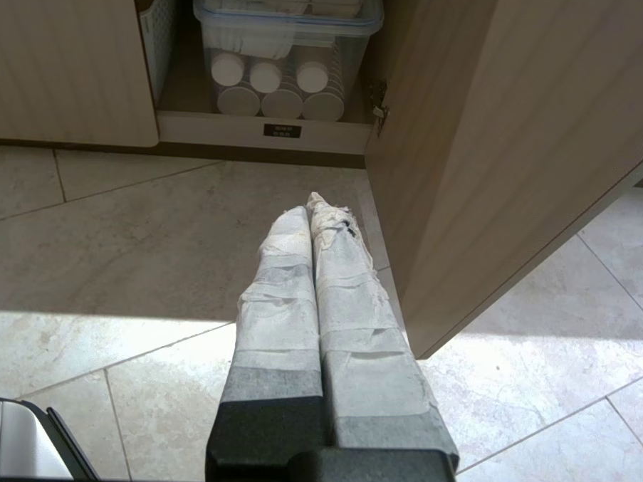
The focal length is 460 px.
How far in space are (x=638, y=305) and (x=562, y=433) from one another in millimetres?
323

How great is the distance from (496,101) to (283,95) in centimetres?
47.0

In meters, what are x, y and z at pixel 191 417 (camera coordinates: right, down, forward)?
(-0.194, 0.264, 0.662)

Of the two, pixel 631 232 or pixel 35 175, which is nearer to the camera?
pixel 35 175

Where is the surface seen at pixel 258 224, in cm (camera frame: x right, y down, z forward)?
(-12.4, -3.1, 86.7)

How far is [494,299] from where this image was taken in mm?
527

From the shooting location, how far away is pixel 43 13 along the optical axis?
616 mm

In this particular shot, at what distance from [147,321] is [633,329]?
864 millimetres

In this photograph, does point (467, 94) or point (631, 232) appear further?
point (631, 232)

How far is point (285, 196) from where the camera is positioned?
0.92 meters

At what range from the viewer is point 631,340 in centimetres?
87.0

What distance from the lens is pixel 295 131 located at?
0.88 meters

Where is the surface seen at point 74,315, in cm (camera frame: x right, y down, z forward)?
(-40.7, 12.3, 71.0)

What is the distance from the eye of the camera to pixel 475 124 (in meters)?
0.52

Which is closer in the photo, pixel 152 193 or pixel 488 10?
pixel 488 10

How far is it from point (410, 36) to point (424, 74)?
0.10m

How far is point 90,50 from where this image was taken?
2.211ft

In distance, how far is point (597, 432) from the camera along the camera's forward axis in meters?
0.77

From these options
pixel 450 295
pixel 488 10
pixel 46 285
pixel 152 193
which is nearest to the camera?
pixel 488 10

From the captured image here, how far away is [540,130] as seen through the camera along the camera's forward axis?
424mm

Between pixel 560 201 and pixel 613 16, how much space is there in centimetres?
14.2

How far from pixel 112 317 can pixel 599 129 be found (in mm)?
690

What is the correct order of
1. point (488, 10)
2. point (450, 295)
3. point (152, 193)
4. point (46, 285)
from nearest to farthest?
point (488, 10) → point (450, 295) → point (46, 285) → point (152, 193)
